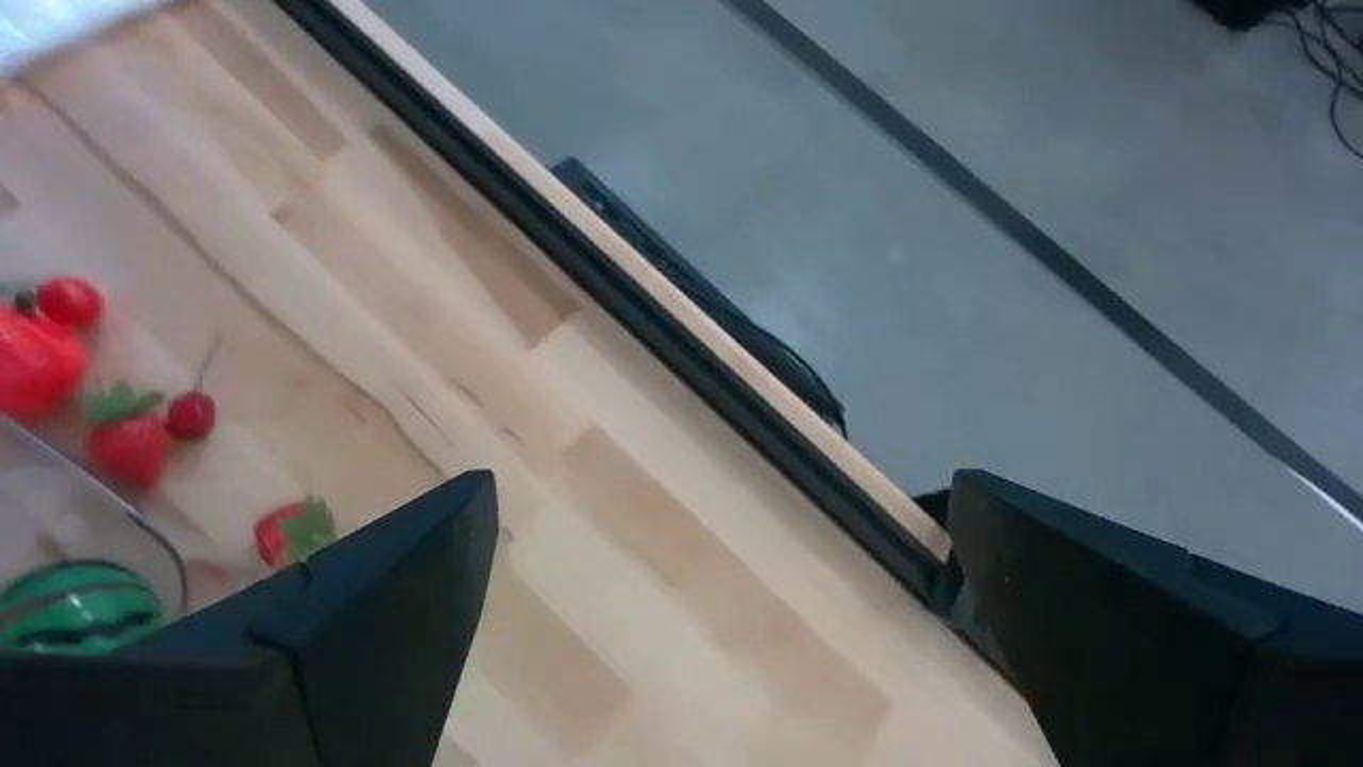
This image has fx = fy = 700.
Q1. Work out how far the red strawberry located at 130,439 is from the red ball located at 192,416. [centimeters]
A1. 2.6

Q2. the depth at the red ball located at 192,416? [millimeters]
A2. 340

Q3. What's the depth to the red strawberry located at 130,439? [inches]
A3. 12.8

